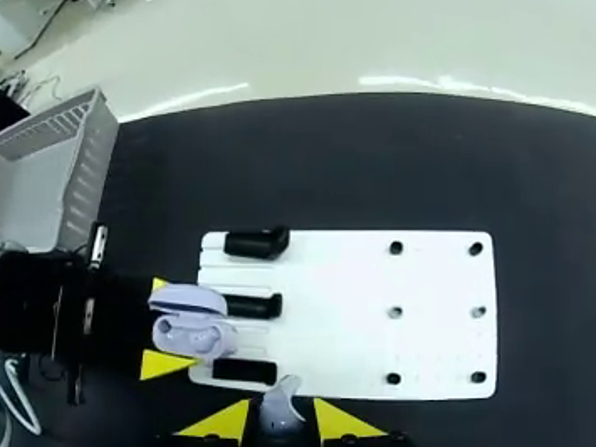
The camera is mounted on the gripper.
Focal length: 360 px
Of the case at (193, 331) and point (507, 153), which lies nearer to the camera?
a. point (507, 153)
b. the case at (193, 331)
b. the case at (193, 331)
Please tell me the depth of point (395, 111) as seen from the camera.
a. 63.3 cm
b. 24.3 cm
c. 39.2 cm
c. 39.2 cm
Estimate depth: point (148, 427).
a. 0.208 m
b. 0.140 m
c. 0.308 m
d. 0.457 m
c. 0.308 m
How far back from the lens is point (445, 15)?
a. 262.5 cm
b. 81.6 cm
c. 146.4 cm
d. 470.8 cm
c. 146.4 cm
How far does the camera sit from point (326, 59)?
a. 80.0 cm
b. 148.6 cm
b. 148.6 cm
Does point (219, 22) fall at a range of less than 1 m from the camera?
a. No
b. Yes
a. No
